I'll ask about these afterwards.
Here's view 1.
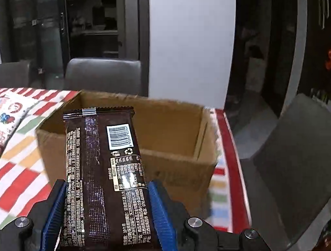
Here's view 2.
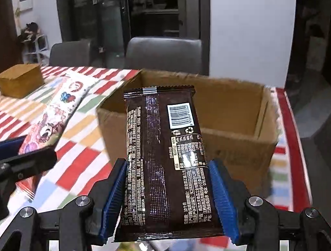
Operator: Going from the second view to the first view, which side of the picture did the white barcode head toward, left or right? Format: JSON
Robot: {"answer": "left"}
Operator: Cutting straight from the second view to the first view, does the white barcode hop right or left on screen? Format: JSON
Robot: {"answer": "left"}
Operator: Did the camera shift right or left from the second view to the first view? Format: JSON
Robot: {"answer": "right"}
